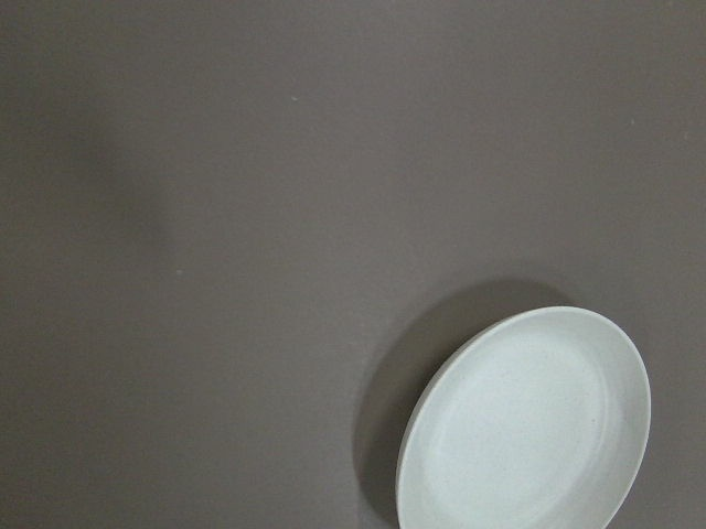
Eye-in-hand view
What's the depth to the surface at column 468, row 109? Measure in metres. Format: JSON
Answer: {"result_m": 0.312}
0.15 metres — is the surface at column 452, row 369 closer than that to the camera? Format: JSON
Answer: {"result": false}
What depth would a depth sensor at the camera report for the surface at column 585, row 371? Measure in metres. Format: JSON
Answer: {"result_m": 0.385}
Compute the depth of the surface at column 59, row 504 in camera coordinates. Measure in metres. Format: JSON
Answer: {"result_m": 0.261}
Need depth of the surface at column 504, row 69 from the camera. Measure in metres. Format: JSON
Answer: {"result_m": 0.316}
